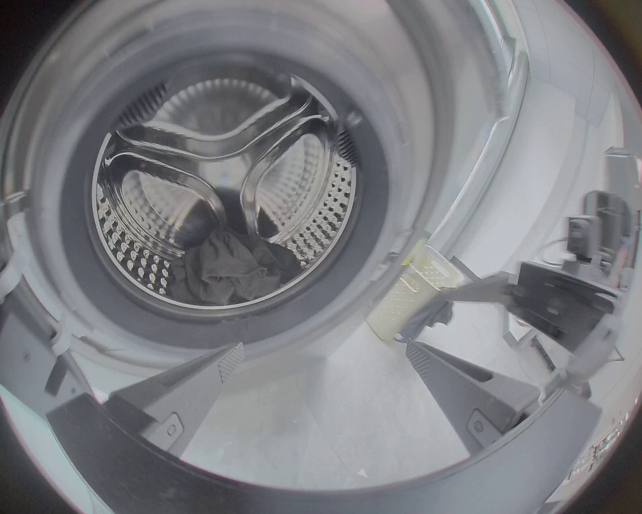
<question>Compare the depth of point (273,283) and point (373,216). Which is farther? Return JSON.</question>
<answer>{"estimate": "point (273,283)"}</answer>
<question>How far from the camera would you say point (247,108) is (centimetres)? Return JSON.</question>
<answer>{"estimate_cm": 24.5}</answer>
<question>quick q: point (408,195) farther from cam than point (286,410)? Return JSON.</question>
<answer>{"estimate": false}</answer>
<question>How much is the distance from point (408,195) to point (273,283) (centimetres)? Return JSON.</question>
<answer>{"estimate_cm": 24.2}</answer>
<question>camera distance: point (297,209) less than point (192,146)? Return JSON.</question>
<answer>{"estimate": false}</answer>
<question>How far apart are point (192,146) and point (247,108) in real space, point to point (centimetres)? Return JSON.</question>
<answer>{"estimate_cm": 12.1}</answer>
